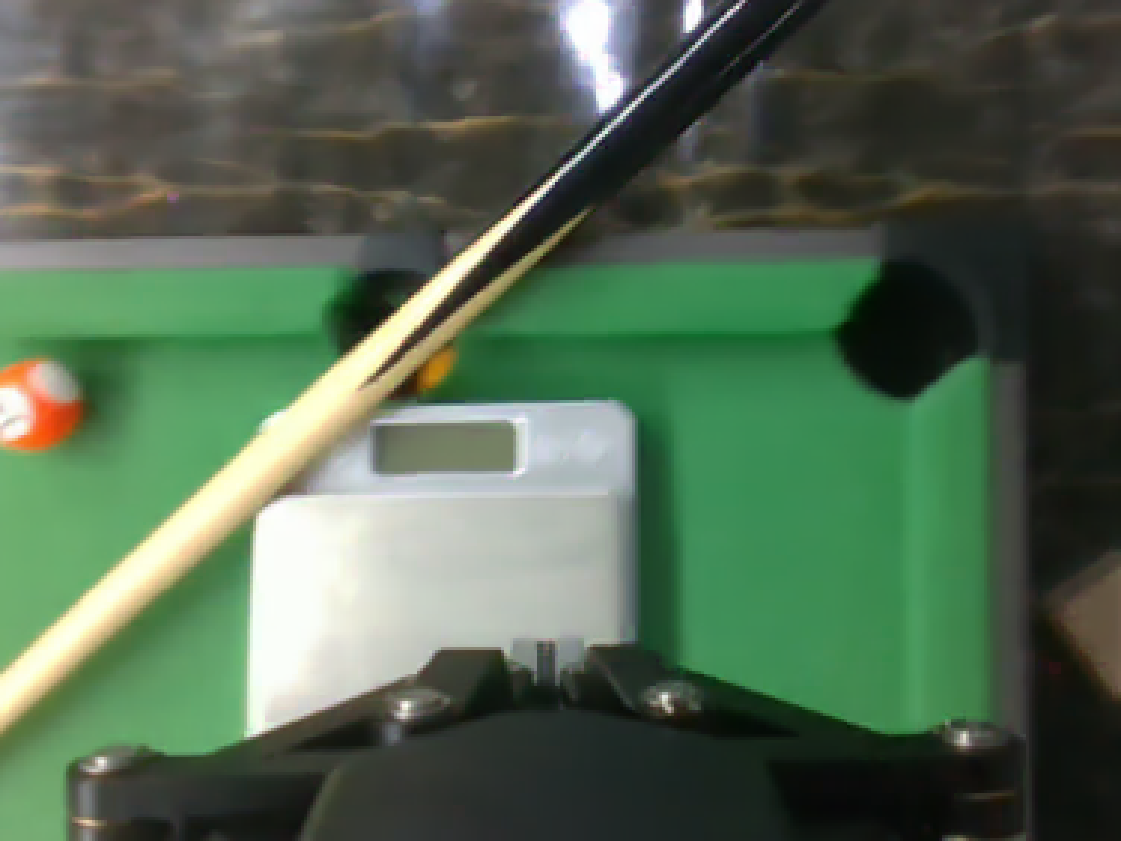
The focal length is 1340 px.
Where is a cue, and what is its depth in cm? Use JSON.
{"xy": [776, 1], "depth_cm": 35.1}
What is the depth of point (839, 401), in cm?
37.4
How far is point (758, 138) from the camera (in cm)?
44.1
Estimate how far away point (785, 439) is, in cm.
37.5
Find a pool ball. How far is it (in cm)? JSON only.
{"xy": [34, 395], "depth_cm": 37.9}
